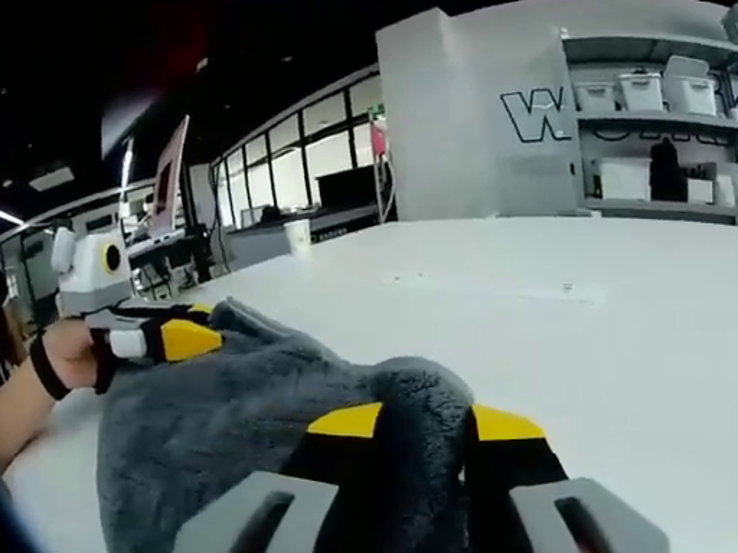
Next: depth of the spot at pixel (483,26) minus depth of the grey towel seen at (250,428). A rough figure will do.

The gap is 69 inches.

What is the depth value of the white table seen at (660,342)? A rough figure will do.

6 inches from the camera.

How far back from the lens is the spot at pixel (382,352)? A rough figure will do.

Looks like 10 inches.

